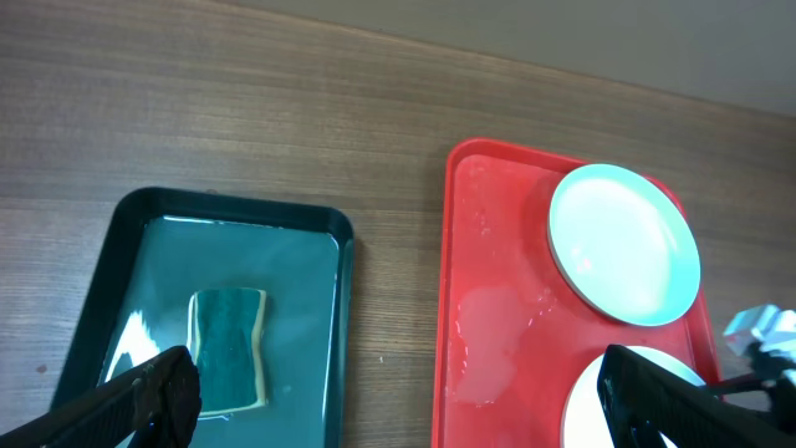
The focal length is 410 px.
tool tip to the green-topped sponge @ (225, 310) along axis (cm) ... 17.5
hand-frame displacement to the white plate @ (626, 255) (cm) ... right by 25.1, down by 15.3, forward by 31.4
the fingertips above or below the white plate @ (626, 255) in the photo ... below
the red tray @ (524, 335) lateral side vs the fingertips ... right
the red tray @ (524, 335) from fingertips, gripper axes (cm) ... right by 11.9, down by 19.0, forward by 22.8
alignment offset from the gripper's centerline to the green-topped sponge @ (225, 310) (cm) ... left by 13.2, down by 12.1
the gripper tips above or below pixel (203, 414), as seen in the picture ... above
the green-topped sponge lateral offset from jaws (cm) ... left by 13.2
